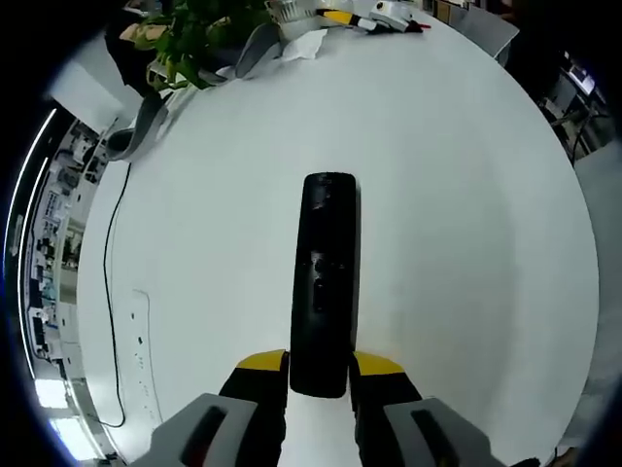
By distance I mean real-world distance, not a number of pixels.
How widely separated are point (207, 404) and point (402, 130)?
0.219 m

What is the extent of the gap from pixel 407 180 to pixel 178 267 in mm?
216

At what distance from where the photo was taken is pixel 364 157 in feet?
0.492

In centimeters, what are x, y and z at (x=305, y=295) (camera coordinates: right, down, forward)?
(-0.9, 2.6, 11.2)

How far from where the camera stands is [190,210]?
17.6cm

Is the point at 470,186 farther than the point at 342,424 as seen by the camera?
Yes

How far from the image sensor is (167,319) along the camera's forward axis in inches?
6.09

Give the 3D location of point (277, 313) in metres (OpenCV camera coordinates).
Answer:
(-0.031, 0.045, 0.136)

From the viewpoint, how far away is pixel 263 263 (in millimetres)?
146

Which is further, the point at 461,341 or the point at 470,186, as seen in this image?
the point at 470,186

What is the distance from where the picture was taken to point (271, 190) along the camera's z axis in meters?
0.159

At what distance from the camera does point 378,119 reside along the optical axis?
6.19 inches

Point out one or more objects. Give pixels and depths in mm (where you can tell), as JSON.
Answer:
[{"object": "long black remote control", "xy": [325, 282], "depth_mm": 112}, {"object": "black cable", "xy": [108, 297]}, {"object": "white table", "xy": [457, 214], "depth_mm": 126}]

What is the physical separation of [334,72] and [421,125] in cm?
13.8

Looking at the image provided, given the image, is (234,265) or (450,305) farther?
(234,265)

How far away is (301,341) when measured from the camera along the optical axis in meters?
0.105

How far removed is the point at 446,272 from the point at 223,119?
0.292 metres

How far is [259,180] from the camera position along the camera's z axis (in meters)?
0.164
